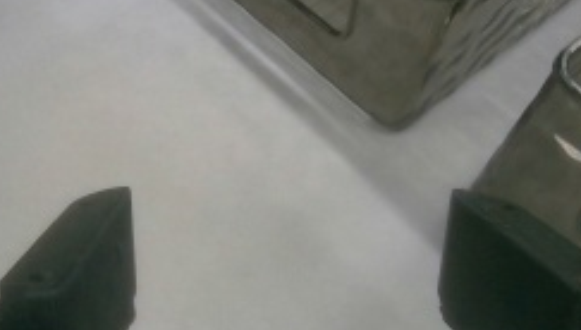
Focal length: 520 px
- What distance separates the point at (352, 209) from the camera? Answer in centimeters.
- 21.4 centimeters.
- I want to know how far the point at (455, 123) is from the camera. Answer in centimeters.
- 23.7 centimeters.
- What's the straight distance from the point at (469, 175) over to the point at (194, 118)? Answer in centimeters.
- 12.1 centimeters.
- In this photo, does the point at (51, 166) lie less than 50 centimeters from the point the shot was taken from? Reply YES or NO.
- YES.
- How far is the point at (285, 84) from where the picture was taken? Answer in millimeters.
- 245 millimeters.
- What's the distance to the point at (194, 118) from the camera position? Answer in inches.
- 9.2 inches.
